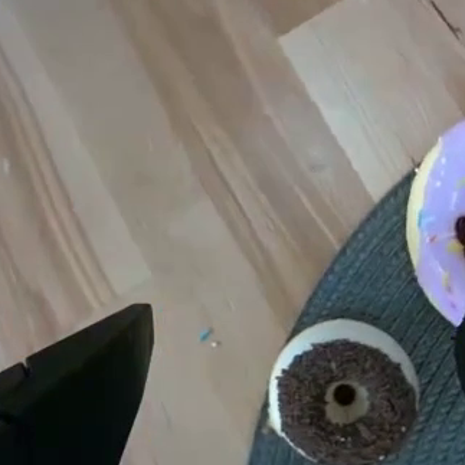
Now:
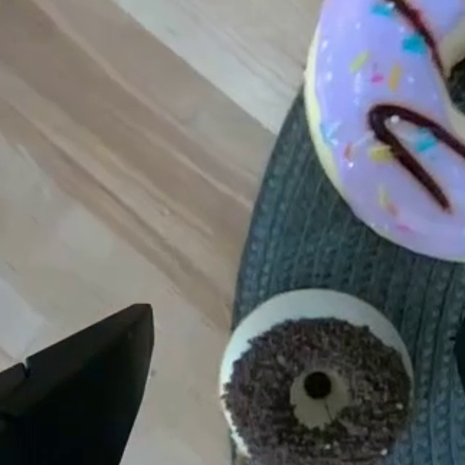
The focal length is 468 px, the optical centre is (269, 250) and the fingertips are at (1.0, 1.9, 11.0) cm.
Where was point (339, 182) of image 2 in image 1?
[416, 257]
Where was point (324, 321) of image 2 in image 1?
[371, 349]
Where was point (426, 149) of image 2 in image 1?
out of view
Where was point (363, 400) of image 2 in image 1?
[379, 415]
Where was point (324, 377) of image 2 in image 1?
[351, 391]
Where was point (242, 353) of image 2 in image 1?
[304, 351]
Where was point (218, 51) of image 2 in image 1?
[355, 127]
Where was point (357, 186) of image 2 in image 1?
[430, 265]
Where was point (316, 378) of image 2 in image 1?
[343, 389]
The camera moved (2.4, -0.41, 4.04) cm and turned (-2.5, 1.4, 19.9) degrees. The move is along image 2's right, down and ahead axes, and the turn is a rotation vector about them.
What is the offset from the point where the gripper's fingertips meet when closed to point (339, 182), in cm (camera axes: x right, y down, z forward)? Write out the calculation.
In image 1: (416, 257)
Lens distortion: small
Corrected for the turn = (416, 257) rotated by (2.5, -1.4, -19.9) degrees = (394, 189)
Parallax in x = 394 - 339 = 55 px
Pixels from centre = 394 - 269 = 125 px
Depth = (focal length * move right - pixels from centre * move ahead) / parallax = (468 * 2.4 - 125 * 4.04) / 55 = (1123.2 - 505) / 55 = 618.2 / 55 = 11.2 cm
Right of the camera = (x - centre x) * depth / focal length = (339 - 269) * 11.2 / 468 = 1.7 cm
Down from the camera = (y - centre y) * depth / focal length = (182 - 250) * 11.2 / 468 = -1.6 cm
Offset = (right, down, depth) - fingertips = (1.7, -1.6, 11.2) - (1.0, 1.9, 11.0) = (0.7, -3.5, 0.2) cm
If I closed now, would that point be between the fingertips? no
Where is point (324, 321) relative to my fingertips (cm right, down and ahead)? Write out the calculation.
In image 1: (371, 349)
Lens distortion: small
Corrected for the turn = (371, 349) rotated by (2.5, -1.4, -19.9) degrees = (382, 290)
Parallax in x = 382 - 324 = 58 px
Pixels from centre = 382 - 269 = 113 px
Depth = (focal length * move right - pixels from centre * move ahead) / parallax = (468 * 2.4 - 113 * 4.04) / 58 = (1123.2 - 456.52) / 58 = 666.68 / 58 = 11.5 cm
Right of the camera = (x - centre x) * depth / focal length = (324 - 269) * 11.5 / 468 = 1.4 cm
Down from the camera = (y - centre y) * depth / focal length = (321 - 250) * 11.5 / 468 = 1.7 cm
Offset = (right, down, depth) - fingertips = (1.4, 1.7, 11.5) - (1.0, 1.9, 11.0) = (0.4, -0.2, 0.5) cm
If I closed now, would that point be between the fingertips? yes
